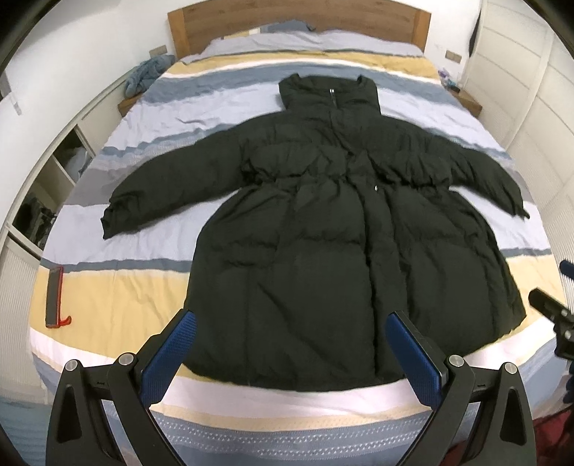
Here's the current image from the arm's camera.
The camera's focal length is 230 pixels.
Find the distance between point (307, 292) and the camera. Use mm. Answer in a sentence. I'd say 267 mm.
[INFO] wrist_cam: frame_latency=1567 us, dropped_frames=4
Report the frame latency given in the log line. 1567 us
What's the camera depth reading for the bed at (114, 274)? Use mm. Answer in a sentence. That's 353 mm.
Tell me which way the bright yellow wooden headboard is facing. The headboard isn't bright yellow; it's brown wood, and it faces the camera from the far end of the bed.
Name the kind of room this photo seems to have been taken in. It looks like a bedroom, with the bed filling most of the view.
Need the farther of point (253, 314) and the large black puffer coat at (323, 230) from the camera. Answer in a sentence. The large black puffer coat at (323, 230) sits farther back.
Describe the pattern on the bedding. It has wide horizontal stripes in white, grey-blue and pale yellow.
